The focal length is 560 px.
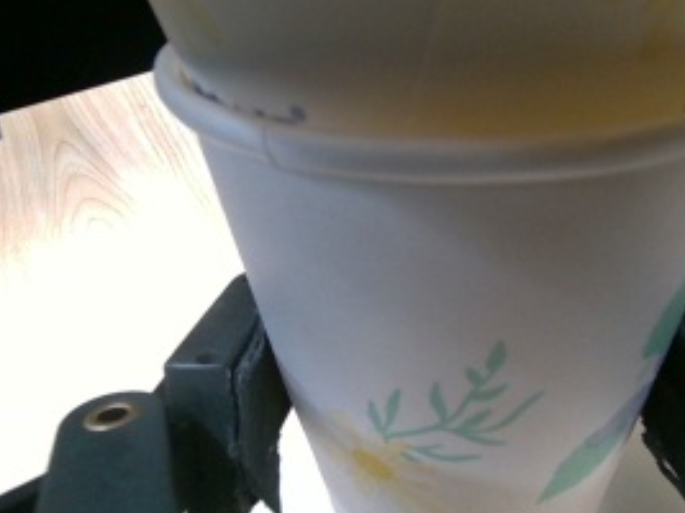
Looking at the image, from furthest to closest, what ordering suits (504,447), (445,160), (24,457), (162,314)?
(162,314) > (24,457) > (504,447) > (445,160)

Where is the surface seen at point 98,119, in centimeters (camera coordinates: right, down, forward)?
(-15.8, -9.0, 38.8)

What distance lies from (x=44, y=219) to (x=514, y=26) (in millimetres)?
314

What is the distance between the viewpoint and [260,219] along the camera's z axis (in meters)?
0.054

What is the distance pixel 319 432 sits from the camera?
7.6 centimetres

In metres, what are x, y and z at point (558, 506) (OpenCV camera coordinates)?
(0.030, 0.035, 0.073)

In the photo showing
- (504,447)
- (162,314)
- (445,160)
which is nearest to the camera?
(445,160)

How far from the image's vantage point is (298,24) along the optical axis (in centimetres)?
4.4

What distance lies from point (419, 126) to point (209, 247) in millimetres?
235

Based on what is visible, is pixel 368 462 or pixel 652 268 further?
pixel 368 462

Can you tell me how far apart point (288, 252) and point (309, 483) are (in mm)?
130

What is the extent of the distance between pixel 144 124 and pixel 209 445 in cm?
34.0

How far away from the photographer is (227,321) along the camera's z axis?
0.082m

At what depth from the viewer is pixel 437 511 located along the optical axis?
72 millimetres

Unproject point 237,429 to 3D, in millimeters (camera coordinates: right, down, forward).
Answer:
(-13, 22, 72)

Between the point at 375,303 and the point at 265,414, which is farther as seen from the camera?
the point at 265,414

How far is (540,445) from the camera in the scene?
6.3 centimetres

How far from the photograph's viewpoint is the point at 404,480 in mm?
70

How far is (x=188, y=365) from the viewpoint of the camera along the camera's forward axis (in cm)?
7.1

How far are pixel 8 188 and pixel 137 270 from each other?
0.408 feet

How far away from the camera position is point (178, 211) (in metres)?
0.298

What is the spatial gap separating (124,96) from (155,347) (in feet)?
0.807

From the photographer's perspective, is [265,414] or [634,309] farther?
[265,414]
